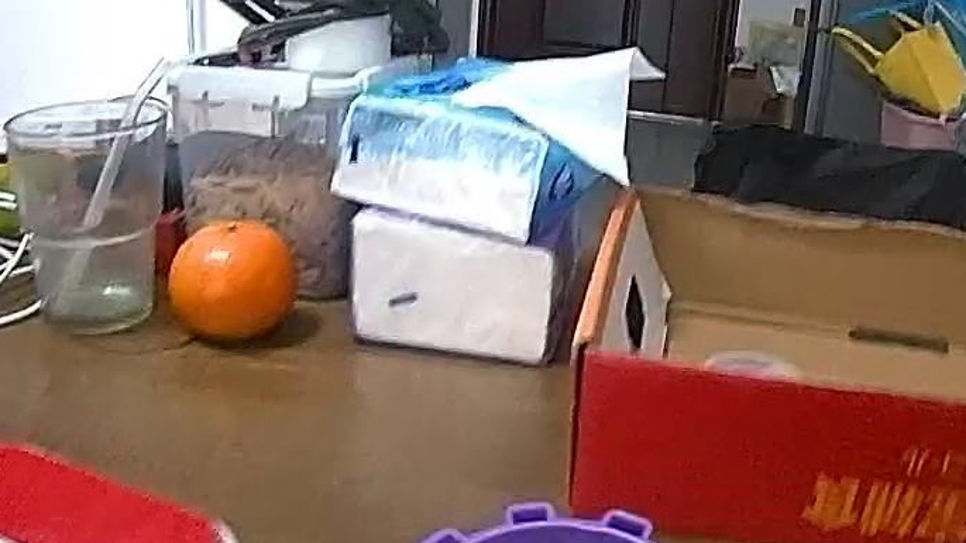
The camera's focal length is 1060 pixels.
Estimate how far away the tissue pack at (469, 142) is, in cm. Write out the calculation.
True size ~ 12.7 cm
Edge pixels: (348, 112), (600, 175)
Apparent size = sqrt((600 - 348)**2 + (175 - 112)**2) = 260 px
Depth = focal length * true size / apparent size = 1060 * 12.7 / 260 = 51.8 cm
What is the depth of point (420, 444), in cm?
44.0
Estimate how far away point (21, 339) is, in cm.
50.2
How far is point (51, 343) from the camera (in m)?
0.497
